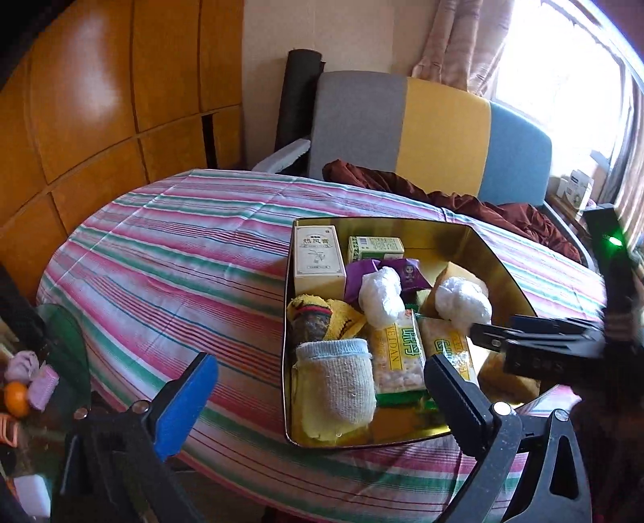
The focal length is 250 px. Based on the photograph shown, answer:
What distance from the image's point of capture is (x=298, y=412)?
0.534 ft

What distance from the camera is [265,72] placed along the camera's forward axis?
0.97 meters

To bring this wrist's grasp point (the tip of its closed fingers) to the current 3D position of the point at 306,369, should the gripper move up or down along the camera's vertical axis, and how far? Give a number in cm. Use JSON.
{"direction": "down", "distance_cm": 2.8}

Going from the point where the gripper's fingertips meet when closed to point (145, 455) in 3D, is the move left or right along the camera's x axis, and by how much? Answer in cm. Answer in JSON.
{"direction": "left", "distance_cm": 4.9}

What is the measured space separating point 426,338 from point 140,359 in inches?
11.98

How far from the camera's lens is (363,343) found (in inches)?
7.20

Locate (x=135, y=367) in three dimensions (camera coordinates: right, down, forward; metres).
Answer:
(-0.201, 0.094, 0.202)

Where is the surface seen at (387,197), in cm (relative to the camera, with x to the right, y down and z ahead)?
(14.7, -18.2, 50.2)

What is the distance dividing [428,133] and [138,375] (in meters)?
1.11

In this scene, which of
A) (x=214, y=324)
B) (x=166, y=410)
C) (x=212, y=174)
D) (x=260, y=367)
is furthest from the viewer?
(x=212, y=174)

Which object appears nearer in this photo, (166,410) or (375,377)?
(166,410)

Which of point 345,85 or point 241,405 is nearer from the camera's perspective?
point 241,405

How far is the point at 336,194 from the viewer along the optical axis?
496 millimetres

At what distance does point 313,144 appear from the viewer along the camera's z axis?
0.96 metres

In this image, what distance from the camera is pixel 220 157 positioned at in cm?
106.2

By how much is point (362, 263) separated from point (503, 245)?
1.165 ft

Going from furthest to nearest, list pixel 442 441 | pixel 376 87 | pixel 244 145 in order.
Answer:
pixel 244 145 → pixel 376 87 → pixel 442 441

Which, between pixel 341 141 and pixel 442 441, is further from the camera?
pixel 341 141

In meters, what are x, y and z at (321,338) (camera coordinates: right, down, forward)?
(0.001, 0.047, 0.200)

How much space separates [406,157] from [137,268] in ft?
3.22

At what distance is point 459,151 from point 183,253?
3.369ft

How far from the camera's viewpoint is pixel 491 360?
19.5cm

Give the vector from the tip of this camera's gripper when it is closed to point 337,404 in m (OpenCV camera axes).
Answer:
(0.012, 0.048, 0.022)

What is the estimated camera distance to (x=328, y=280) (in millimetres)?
246

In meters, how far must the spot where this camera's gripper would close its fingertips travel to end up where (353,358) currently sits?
0.05

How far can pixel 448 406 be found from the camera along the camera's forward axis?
0.08 meters

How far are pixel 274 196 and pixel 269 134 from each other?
100.9cm
